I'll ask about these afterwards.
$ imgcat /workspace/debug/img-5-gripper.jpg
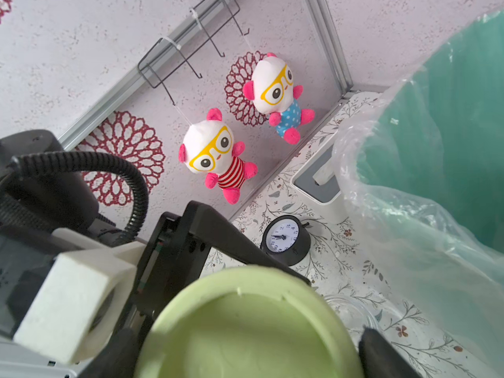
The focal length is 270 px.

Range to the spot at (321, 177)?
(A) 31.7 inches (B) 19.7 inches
B
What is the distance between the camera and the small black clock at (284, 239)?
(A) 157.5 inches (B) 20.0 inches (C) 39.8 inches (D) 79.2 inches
B
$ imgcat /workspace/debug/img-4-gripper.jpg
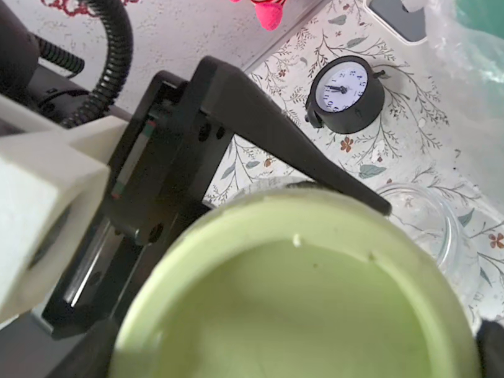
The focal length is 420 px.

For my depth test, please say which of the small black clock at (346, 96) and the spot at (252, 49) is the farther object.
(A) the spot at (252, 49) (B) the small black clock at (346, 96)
A
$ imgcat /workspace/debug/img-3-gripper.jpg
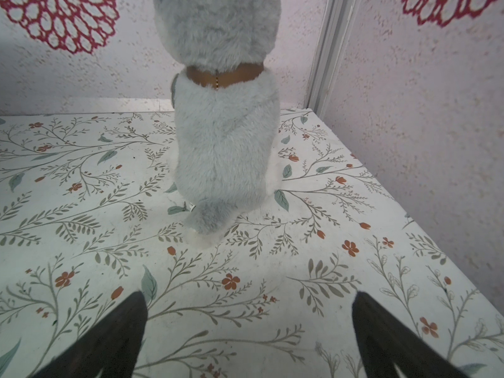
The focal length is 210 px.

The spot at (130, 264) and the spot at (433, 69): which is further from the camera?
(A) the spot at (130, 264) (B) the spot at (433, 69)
B
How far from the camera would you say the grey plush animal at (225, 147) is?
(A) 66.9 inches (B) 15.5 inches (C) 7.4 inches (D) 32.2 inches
C
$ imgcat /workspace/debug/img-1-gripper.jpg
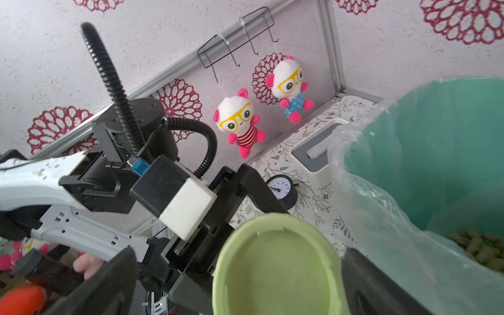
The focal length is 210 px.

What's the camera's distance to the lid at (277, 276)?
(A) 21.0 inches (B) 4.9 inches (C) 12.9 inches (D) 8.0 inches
B
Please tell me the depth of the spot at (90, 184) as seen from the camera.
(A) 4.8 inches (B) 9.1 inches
B
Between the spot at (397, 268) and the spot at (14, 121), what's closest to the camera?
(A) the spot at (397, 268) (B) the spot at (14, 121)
A
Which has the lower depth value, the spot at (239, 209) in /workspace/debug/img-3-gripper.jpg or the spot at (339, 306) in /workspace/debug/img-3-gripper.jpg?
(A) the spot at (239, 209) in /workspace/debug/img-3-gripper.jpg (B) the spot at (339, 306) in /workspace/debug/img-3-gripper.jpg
B
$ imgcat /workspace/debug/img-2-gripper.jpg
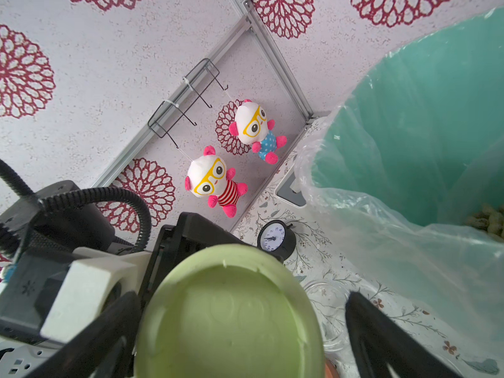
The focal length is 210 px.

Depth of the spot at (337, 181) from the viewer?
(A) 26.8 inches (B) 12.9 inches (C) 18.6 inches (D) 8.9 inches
D
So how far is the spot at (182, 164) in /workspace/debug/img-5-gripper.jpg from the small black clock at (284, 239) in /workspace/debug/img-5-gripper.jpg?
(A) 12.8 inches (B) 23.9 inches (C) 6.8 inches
A
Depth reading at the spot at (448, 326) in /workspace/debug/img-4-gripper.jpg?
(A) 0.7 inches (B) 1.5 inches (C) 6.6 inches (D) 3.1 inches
D
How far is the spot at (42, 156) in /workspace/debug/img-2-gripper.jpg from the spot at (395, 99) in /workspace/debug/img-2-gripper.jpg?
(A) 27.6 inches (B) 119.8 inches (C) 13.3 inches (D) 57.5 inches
A
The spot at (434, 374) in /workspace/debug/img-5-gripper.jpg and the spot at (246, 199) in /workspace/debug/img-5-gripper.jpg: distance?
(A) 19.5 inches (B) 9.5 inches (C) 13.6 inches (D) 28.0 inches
A
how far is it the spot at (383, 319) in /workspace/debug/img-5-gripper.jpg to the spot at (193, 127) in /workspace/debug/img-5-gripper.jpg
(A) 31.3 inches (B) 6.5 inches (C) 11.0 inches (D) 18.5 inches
D
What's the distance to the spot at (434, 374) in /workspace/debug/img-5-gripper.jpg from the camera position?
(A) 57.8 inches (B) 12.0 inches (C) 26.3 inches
B
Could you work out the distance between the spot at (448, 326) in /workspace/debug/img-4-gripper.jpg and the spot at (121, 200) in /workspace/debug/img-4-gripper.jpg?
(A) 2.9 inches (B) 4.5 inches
B
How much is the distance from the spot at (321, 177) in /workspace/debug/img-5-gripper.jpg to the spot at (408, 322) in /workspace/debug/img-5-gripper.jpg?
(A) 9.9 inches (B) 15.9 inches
A
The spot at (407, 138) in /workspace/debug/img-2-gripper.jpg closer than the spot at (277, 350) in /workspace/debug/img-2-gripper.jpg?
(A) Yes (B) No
B
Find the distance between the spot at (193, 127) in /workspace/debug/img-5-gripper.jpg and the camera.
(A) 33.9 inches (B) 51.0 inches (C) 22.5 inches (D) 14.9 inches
C
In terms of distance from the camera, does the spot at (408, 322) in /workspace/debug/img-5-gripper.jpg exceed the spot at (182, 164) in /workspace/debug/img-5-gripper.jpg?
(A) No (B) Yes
A
